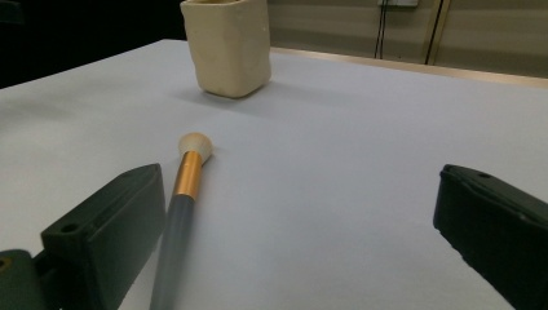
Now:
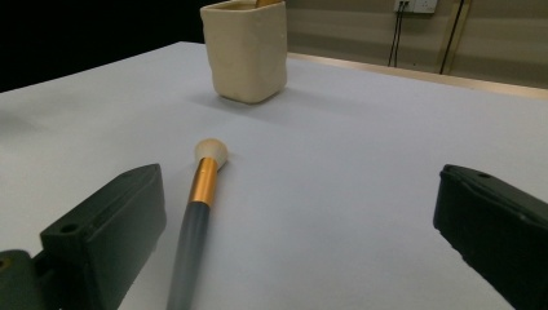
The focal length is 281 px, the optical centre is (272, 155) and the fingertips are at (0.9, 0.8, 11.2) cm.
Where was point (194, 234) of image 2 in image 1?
[179, 228]
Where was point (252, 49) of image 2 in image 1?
[234, 43]
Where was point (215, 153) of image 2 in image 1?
[199, 146]
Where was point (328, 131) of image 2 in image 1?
[314, 122]
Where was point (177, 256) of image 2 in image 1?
[162, 250]
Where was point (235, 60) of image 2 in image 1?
[218, 54]
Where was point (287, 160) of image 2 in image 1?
[273, 152]
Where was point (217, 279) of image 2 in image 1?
[203, 272]
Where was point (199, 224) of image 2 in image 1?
[184, 217]
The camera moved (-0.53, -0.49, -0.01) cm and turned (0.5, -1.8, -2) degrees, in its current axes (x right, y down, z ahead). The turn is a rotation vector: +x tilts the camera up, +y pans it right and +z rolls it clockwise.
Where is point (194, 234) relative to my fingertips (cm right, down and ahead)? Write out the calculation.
In image 1: (179, 228)
Lens distortion: small
With the camera's turn undone = (179, 228) rotated by (-0.5, 1.8, 2) degrees = (186, 227)
Shift in x = 186 − 194 = -8 px, too small to triangulate
Depth ≈ 17.6 cm
Right of the camera = (x − centre x) × depth ÷ focal length = (194 − 272) × 17.6 ÷ 281 = -4.9 cm
Down from the camera = (y − centre y) × depth ÷ focal length = (234 − 155) × 17.6 ÷ 281 = 4.9 cm
From the fingertips = (right, down, depth) − fingertips = (-4.9, 4.9, 17.6) − (0.9, 0.8, 11.2) = (-5.8, 4.1, 6.4) cm
Would closing now pinch that exact spot? no
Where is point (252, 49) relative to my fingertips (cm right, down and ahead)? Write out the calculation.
In image 1: (234, 43)
Lens distortion: small
With the camera's turn undone = (234, 43) rotated by (-0.5, 1.8, 2) degrees = (247, 45)
Shift in x = 247 − 252 = -5 px, too small to triangulate
Depth ≈ 31.1 cm
Right of the camera = (x − centre x) × depth ÷ focal length = (252 − 272) × 31.1 ÷ 281 = -2.2 cm
Down from the camera = (y − centre y) × depth ÷ focal length = (49 − 155) × 31.1 ÷ 281 = -11.7 cm
From the fingertips = (right, down, depth) − fingertips = (-2.2, -11.7, 31.1) − (0.9, 0.8, 11.2) = (-3.1, -12.5, 19.9) cm
Would closing now pinch that exact spot? no
